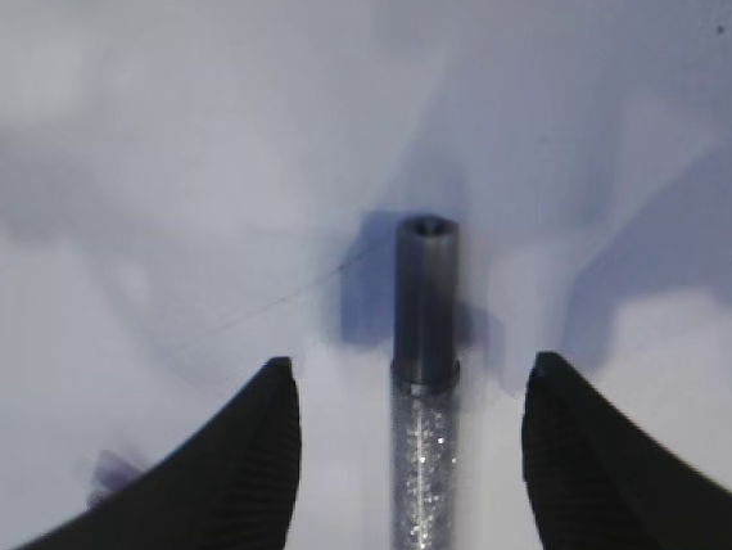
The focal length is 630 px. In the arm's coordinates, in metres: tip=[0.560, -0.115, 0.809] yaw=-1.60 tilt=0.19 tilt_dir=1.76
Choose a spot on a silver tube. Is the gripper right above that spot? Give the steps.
Silver tube: pixel (424, 405)
Going straight down, the gripper lands at: (407, 372)
Gap right in the image ≈ 0.004 m
Gap up in the image ≈ -0.005 m
Image right, in the arm's axes = (cos(yaw), sin(yaw)) = (cos(-1.60), sin(-1.60)) = (-0.029, -1.000)
Image up, in the arm's axes = (-sin(yaw), cos(yaw)) = (1.000, -0.029)
Move = gap right · image right + gap up · image up = 0.004 · (-0.029, -1.000) + (-0.005) · (1.000, -0.029) = (-0.005, -0.004) m
Goal = tip + move = (0.560, -0.115) + (-0.005, -0.004) = (0.555, -0.119) m
Length of the move = √((-0.005)² + (-0.004)²) = 0.006 m
Lined up (within 0.02 m)? 0.006 < 0.02, so yes
